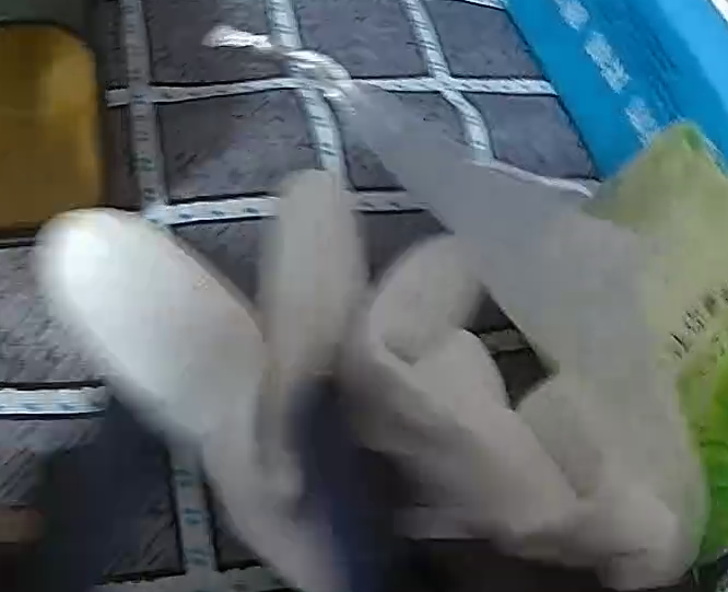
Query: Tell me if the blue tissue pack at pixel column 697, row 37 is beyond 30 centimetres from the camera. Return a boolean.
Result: False
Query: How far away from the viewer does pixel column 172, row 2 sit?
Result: Around 16.9 centimetres.
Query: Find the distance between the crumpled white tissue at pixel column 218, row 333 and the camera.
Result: Around 10.1 centimetres.
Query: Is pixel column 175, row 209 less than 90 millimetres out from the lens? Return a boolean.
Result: False
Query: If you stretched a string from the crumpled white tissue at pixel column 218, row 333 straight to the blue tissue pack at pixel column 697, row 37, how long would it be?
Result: Around 12.8 centimetres.
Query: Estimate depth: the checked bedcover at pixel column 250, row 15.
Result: Around 17.5 centimetres.
